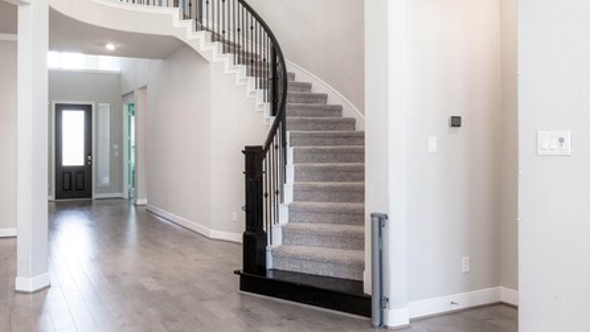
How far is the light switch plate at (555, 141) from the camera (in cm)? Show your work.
Endpoints: (536, 143), (571, 143)
True span ~ 16.7 cm
Span in pixels = 571 - 536 = 35 px
Focal length ~ 540 px
Depth = focal length * true span / span in pixels = 540 * 16.7 / 35 = 257.7 cm
